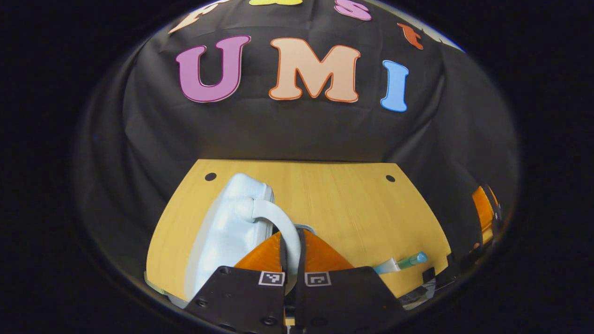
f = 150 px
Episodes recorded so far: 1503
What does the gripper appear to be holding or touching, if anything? Possibly a pale, curved handle or strap
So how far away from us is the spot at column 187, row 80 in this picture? 364 mm from the camera.
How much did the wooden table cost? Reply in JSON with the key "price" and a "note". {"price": null, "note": "can't tell from the photo"}
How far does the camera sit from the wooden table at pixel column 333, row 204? It's 497 mm away.
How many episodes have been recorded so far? So far, 1503 episodes have been recorded.
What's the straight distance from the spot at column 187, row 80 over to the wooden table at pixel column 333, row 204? They're about 780 mm apart.
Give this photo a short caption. Gripper over a tabletop, colourful letters behind
